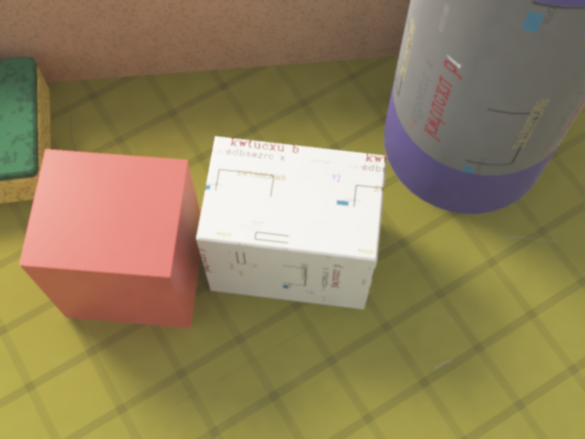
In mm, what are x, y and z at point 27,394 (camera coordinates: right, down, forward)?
(-110, 73, 345)

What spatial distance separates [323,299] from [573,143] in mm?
143

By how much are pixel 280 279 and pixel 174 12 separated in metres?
0.13

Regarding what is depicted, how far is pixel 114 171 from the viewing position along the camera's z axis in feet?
1.02

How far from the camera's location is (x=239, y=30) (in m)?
0.38

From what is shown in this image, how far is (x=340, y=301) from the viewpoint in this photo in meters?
0.35

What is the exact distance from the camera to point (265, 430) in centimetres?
33.9

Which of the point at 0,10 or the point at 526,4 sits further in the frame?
the point at 0,10

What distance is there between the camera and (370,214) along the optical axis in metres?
0.31

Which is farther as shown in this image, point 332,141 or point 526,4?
point 332,141

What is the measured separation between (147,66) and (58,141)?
5.5cm

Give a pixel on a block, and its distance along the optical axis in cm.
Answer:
[115, 238], 30.0 cm

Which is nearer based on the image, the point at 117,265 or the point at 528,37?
the point at 528,37

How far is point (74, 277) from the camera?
0.30 metres

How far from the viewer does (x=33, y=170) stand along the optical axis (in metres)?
0.35

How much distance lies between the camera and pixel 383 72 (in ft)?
1.33

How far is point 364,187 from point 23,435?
6.73 inches

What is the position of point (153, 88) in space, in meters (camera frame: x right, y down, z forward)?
(-0.067, -0.064, 0.402)
